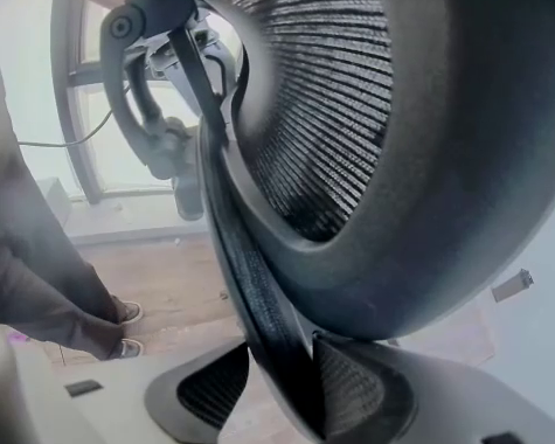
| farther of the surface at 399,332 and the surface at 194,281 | The surface at 194,281 |
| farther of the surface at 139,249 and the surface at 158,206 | The surface at 158,206 |
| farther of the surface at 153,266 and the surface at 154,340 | The surface at 153,266 |
